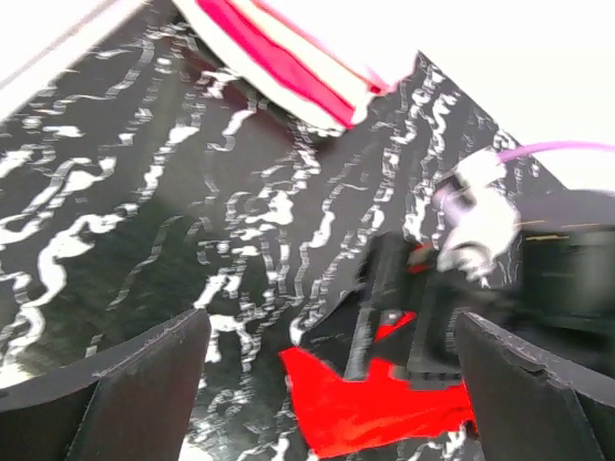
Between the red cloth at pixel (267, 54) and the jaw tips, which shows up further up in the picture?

the red cloth at pixel (267, 54)

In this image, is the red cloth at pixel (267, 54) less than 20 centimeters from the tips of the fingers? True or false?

false

